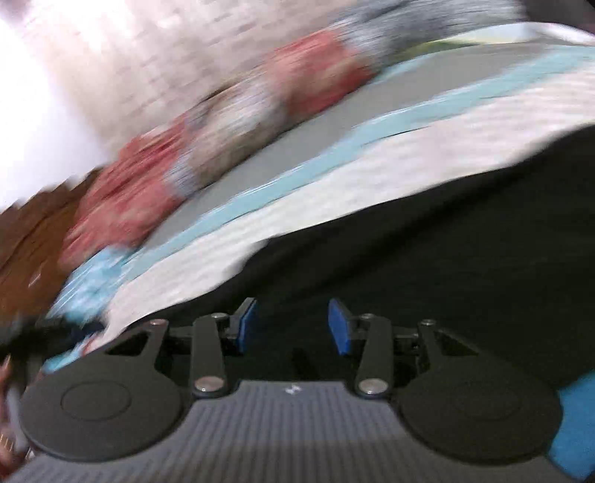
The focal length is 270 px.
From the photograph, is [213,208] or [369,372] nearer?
[369,372]

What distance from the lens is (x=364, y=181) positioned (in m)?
0.343

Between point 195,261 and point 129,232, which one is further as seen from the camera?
point 129,232

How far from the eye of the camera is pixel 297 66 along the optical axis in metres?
0.593

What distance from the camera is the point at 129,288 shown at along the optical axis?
2.310ft

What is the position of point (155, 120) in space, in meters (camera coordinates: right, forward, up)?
(-0.777, 1.362, 0.680)

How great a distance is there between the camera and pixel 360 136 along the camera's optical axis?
0.431 metres

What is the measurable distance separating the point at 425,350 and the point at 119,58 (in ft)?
5.712

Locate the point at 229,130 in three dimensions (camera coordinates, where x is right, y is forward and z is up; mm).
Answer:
(-167, 705, 295)

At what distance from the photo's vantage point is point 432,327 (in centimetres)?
8.3

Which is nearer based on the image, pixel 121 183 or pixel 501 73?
pixel 501 73

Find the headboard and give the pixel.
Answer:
[30,253]

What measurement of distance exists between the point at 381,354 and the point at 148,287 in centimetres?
64.5

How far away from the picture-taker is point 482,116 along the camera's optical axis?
265 mm

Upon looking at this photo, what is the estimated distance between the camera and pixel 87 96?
119.9cm

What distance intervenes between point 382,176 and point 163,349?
1.016 ft

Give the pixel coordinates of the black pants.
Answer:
(428, 260)

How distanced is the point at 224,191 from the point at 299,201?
0.319 metres

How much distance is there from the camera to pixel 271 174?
22.64 inches
